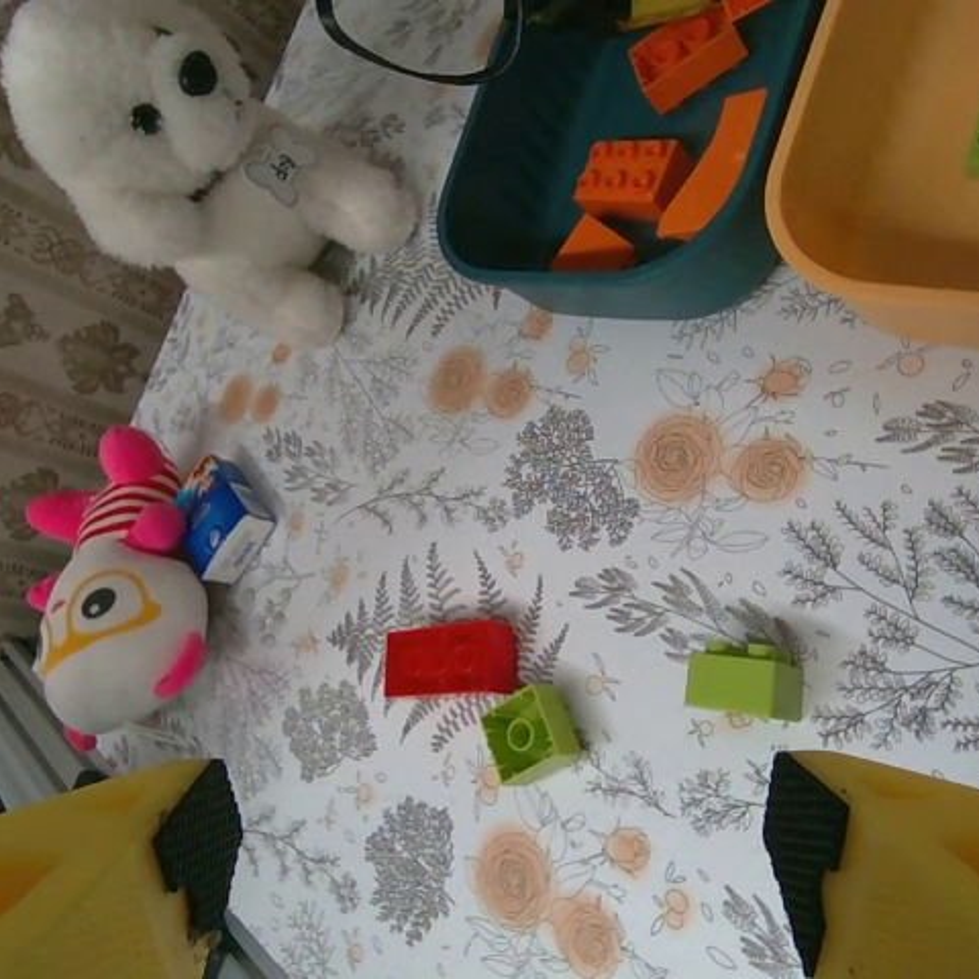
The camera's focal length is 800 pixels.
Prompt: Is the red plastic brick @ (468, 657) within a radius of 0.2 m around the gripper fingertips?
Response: No.

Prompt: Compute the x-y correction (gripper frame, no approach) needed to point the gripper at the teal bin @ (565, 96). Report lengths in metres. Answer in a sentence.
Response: You'd move 0.041 m right and 0.083 m up.

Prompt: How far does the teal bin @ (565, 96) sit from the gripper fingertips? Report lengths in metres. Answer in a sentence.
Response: The gap is 0.419 m.

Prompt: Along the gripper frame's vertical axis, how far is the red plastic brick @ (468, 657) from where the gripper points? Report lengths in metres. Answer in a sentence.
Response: Shift 0.150 m down.

